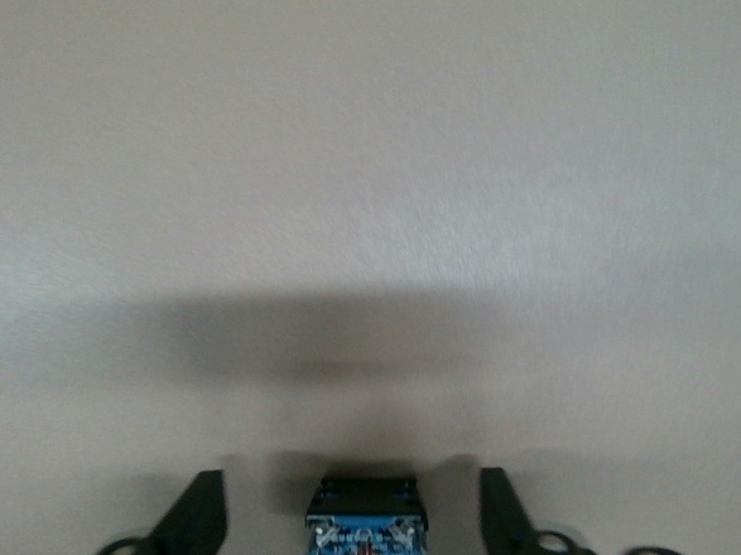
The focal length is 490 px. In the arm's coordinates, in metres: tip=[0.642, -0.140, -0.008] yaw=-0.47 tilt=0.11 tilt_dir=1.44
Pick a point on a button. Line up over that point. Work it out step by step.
Button: at (362, 537)
Where the gripper would land: (351, 482)
Gap right in the image: about 0.005 m
Gap up in the image: about -0.006 m
Image right, in the arm's axes = (cos(yaw), sin(yaw)) = (cos(-0.47), sin(-0.47)) = (0.892, -0.453)
Image up, in the arm's axes = (-sin(yaw), cos(yaw)) = (0.453, 0.892)
Move = gap right * image right + gap up * image up = 0.005 * (0.892, -0.453) + (-0.006) * (0.453, 0.892) = (0.002, -0.008) m
New position = tip + move = (0.642, -0.140) + (0.002, -0.008) = (0.644, -0.148) m
Length of the move = sqrt(0.002^2 + (-0.008)^2) = 0.008 m
Already lined up (within 0.02 m)? 0.008 < 0.02, so yes
